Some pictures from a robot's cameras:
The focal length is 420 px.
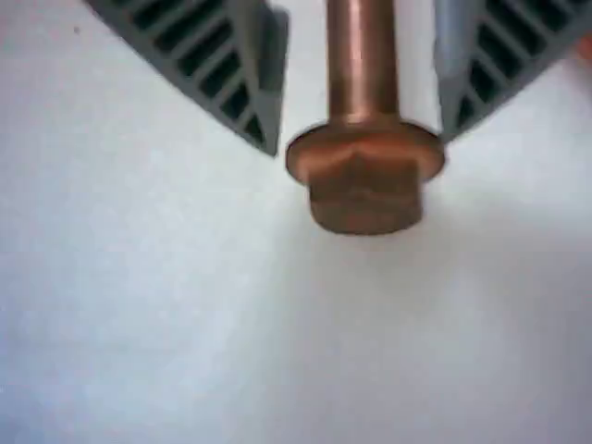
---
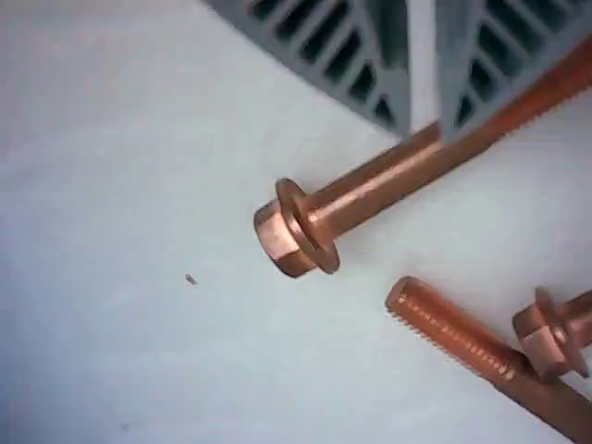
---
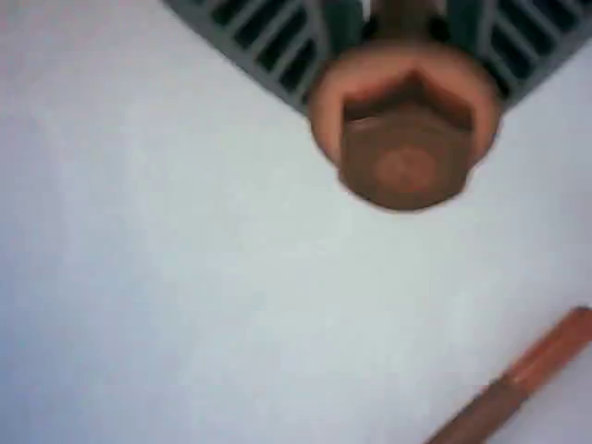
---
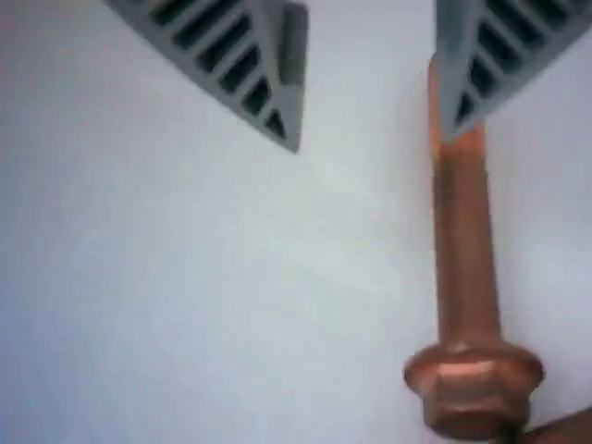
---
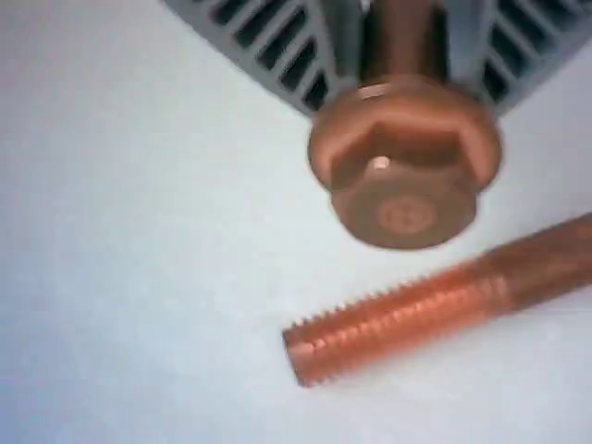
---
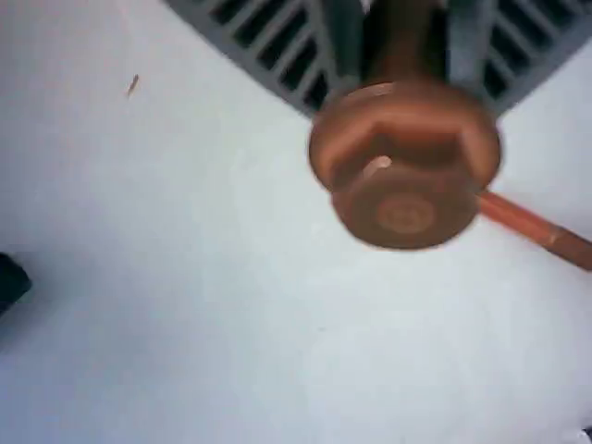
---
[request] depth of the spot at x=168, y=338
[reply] 328 mm
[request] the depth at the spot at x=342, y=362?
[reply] 303 mm
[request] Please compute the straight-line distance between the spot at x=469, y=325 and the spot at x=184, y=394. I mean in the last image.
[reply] 216 mm
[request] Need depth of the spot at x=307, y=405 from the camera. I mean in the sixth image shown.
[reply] 303 mm
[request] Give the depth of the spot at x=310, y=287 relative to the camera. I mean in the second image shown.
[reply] 181 mm
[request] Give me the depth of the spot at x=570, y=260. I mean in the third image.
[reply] 234 mm
